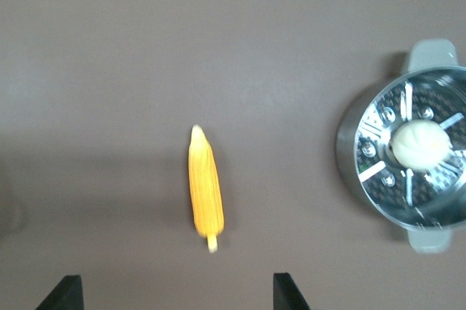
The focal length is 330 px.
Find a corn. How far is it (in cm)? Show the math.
Position in the image: (207, 200)
Edge pixels: (196, 125), (213, 252)
Size in the image = √((213 - 196)² + (252 - 125)²) = 128 px
Actual size ≈ 21.6 cm
Distance = focal length × actual size / size in the image = 330 × 21.6 / 128 = 55.7 cm
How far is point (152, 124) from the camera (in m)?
0.55
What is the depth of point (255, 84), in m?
0.53
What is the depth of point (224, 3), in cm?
52.0
